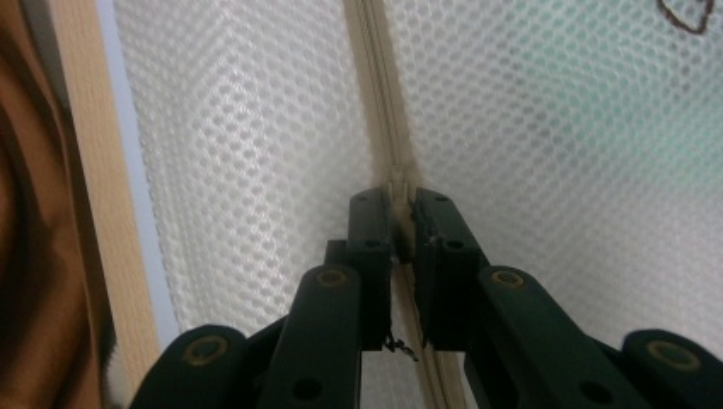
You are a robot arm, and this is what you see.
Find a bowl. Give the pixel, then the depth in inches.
I can't spot any bowl.
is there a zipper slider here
Yes
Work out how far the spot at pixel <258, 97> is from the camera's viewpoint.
The depth is 5.0 inches.
